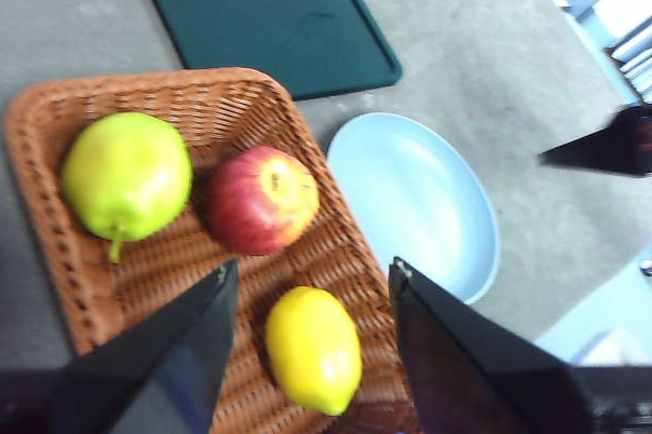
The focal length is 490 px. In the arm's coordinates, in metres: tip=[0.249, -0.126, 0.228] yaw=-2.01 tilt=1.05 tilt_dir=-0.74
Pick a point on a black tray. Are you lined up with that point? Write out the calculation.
Black tray: at (302, 28)
Where the gripper would land if lowered straight down: (145, 413)
Error right in the picture ≈ 0.090 m
Error up in the picture ≈ 0.389 m
Picture right, in the arm's axes = (cos(yaw), sin(yaw)) = (cos(-2.01), sin(-2.01)) = (-0.425, -0.905)
Picture up, in the arm's axes = (-sin(yaw), cos(yaw)) = (0.905, -0.425)
Move = error right × picture right + error up × picture up = 0.090 × (-0.425, -0.905) + 0.389 × (0.905, -0.425) = (0.314, -0.247) m
Goal = tip + move = (0.249, -0.126) + (0.314, -0.247) = (0.563, -0.373) m
Length of the move = √(0.314² + (-0.247)²) = 0.400 m
Lined up (within 0.02 m)? 0.400 ≥ 0.02, so no
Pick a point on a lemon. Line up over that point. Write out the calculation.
Lemon: at (312, 341)
Where the gripper would land if lowered straight down: (145, 413)
Error right in the picture ≈ 0.080 m
Error up in the picture ≈ 0.036 m
Picture right, in the arm's axes = (cos(yaw), sin(yaw)) = (cos(-2.01), sin(-2.01)) = (-0.425, -0.905)
Picture up, in the arm's axes = (-sin(yaw), cos(yaw)) = (0.905, -0.425)
Move = error right × picture right + error up × picture up = 0.080 × (-0.425, -0.905) + 0.036 × (0.905, -0.425) = (-0.001, -0.088) m
Goal = tip + move = (0.249, -0.126) + (-0.001, -0.088) = (0.248, -0.214) m
Length of the move = √((-0.001)² + (-0.088)²) = 0.088 m
Already lined up (within 0.02 m)? 0.088 ≥ 0.02, so no
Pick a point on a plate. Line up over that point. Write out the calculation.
Plate: at (418, 201)
Where the gripper would land if lowered straight down: (145, 413)
Error right in the picture ≈ 0.229 m
Error up in the picture ≈ 0.211 m
Picture right, in the arm's axes = (cos(yaw), sin(yaw)) = (cos(-2.01), sin(-2.01)) = (-0.425, -0.905)
Picture up, in the arm's axes = (-sin(yaw), cos(yaw)) = (0.905, -0.425)
Move = error right × picture right + error up × picture up = 0.229 × (-0.425, -0.905) + 0.211 × (0.905, -0.425) = (0.094, -0.297) m
Goal = tip + move = (0.249, -0.126) + (0.094, -0.297) = (0.343, -0.423) m
Length of the move = √(0.094² + (-0.297)²) = 0.312 m
Already lined up (within 0.02 m)? 0.312 ≥ 0.02, so no
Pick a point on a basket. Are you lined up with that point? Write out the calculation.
Basket: at (226, 110)
Where the gripper would land if lowered straight down: (145, 413)
Error right in the picture ≈ 0.012 m
Error up in the picture ≈ 0.212 m
Picture right, in the arm's axes = (cos(yaw), sin(yaw)) = (cos(-2.01), sin(-2.01)) = (-0.425, -0.905)
Picture up, in the arm's axes = (-sin(yaw), cos(yaw)) = (0.905, -0.425)
Move = error right × picture right + error up × picture up = 0.012 × (-0.425, -0.905) + 0.212 × (0.905, -0.425) = (0.187, -0.101) m
Goal = tip + move = (0.249, -0.126) + (0.187, -0.101) = (0.436, -0.227) m
Length of the move = √(0.187² + (-0.101)²) = 0.213 m
Lined up (within 0.02 m)? 0.213 ≥ 0.02, so no
